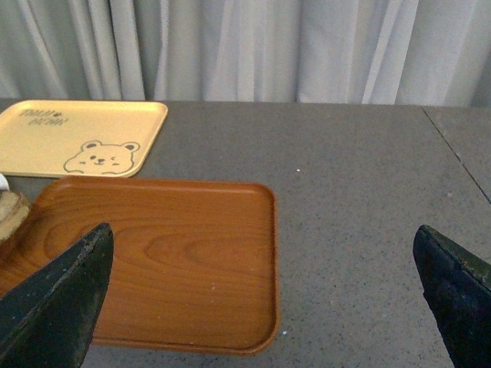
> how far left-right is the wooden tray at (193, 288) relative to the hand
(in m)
left by 0.049 metres
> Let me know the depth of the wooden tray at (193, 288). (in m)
0.363 metres
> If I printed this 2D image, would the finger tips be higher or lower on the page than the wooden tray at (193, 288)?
higher
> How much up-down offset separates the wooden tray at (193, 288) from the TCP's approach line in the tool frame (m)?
down by 0.229 metres
